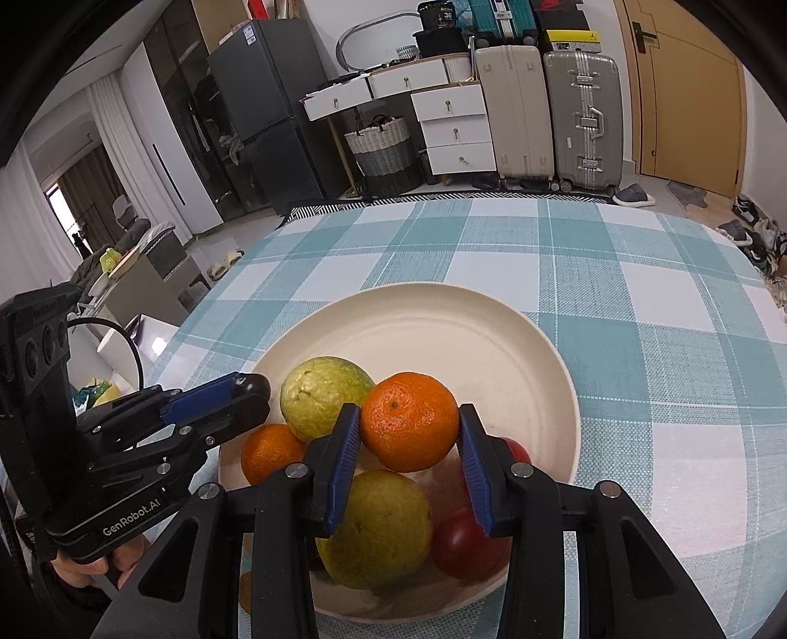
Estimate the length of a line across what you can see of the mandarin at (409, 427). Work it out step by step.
Real size ≈ 3.9 cm
Opposite edges: (402, 372), (415, 471)
Size in the image = √((415 − 402)² + (471 − 372)²) = 100 px
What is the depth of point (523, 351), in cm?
15.6
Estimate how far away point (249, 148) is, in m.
1.576
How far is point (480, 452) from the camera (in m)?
0.087
